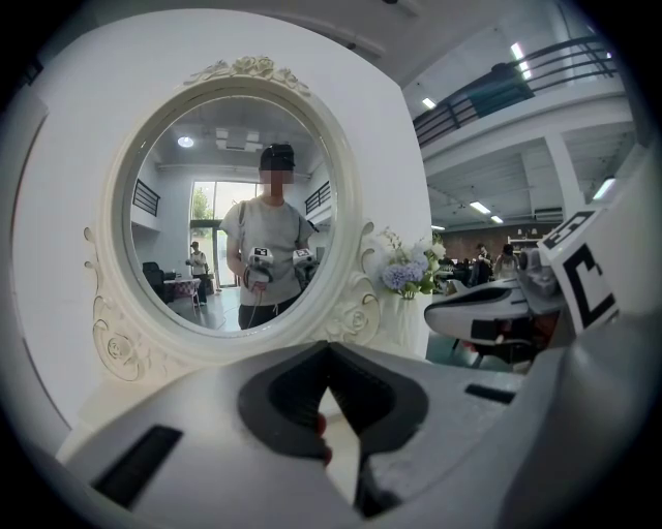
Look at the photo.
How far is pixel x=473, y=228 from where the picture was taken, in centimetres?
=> 378 cm.
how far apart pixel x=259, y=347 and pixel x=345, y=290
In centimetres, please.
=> 21 cm.
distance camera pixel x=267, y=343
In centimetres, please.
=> 26 cm.
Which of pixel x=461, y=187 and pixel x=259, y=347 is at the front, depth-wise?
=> Pixel x=259, y=347.
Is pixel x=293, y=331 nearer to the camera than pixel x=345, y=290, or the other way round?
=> Pixel x=293, y=331.
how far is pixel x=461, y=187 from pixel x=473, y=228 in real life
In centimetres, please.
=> 198 cm.
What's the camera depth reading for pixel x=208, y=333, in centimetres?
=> 24 cm.
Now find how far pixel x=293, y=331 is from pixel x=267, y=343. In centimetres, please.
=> 5 cm.
